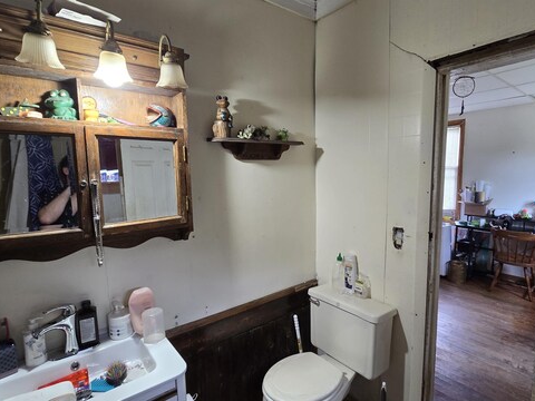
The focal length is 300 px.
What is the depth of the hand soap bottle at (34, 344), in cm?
105.8
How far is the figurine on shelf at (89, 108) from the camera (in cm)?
107.6
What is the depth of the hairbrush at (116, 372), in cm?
111.8
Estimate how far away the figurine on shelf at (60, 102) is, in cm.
102.1
